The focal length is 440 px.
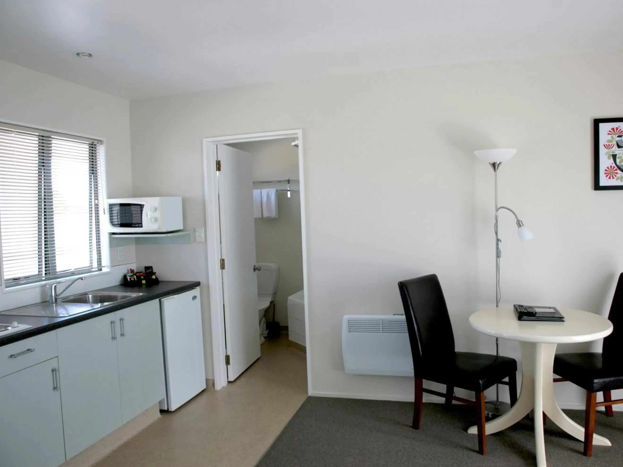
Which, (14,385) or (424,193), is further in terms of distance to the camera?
(424,193)

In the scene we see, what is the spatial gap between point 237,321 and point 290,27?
2388 millimetres

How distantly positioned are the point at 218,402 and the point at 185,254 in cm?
117

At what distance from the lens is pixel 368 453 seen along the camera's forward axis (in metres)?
2.53

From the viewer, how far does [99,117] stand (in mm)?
3386

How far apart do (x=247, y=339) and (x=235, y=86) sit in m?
2.13

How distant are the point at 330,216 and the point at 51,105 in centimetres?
202

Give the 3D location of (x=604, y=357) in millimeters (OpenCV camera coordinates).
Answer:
(1743, 739, 2604)

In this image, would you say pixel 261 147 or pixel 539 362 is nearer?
pixel 539 362

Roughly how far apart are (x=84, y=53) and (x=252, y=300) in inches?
92.4

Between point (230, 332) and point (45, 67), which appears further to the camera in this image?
point (230, 332)

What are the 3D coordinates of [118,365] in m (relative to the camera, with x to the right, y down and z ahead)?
(-1.17, 0.80, 2.72)

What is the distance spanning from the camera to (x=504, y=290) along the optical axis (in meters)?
2.97

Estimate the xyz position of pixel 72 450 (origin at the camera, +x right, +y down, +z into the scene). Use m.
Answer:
(-1.26, 1.14, 2.36)

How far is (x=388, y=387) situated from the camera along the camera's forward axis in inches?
126

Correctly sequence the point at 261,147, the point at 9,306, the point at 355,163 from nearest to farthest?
the point at 9,306 < the point at 355,163 < the point at 261,147

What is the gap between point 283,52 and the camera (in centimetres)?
268

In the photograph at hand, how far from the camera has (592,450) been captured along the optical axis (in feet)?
7.94

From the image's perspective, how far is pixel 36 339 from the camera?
2197mm

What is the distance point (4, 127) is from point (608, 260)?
385 cm

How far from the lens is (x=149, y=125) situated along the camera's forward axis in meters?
3.63

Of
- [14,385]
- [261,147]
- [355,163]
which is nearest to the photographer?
[14,385]

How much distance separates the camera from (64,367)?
235 centimetres
